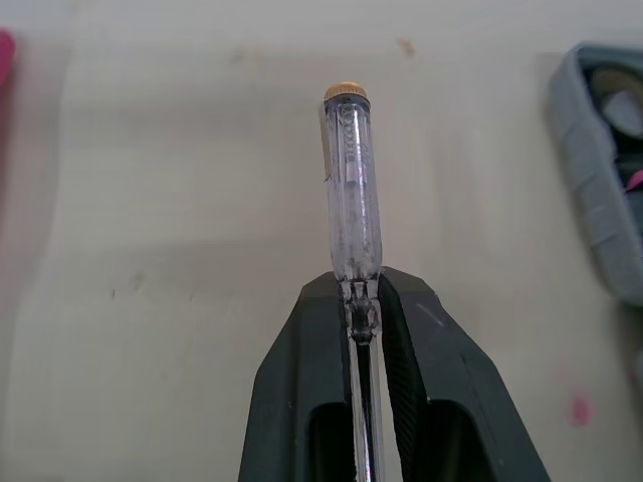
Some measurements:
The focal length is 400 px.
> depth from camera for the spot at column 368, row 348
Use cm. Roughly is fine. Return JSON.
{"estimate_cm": 9}
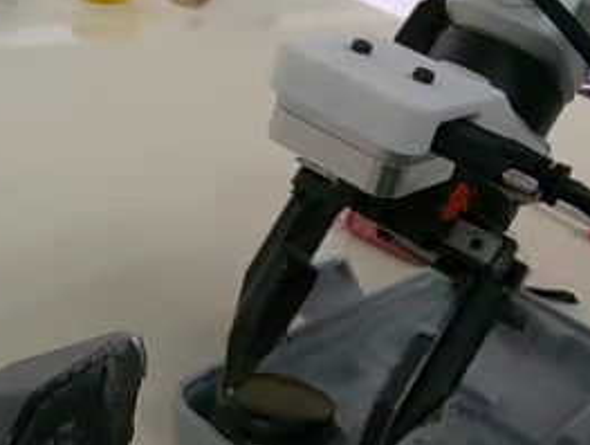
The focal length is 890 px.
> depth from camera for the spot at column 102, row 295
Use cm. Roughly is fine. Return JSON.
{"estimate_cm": 35}
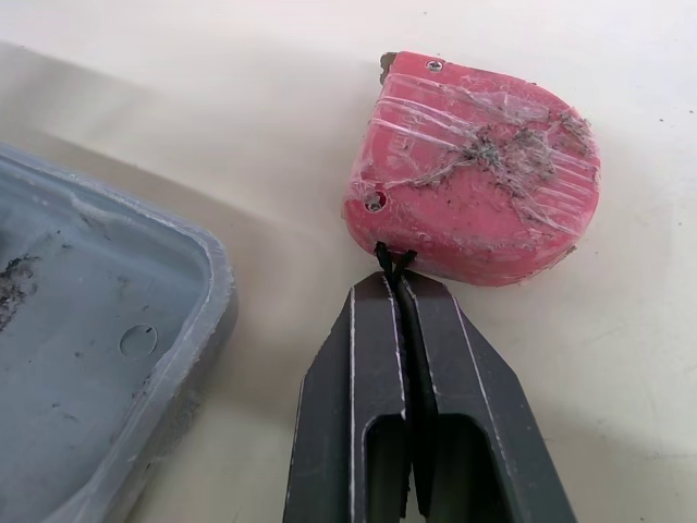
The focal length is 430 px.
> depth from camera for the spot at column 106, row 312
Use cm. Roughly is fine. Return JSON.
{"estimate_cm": 10}
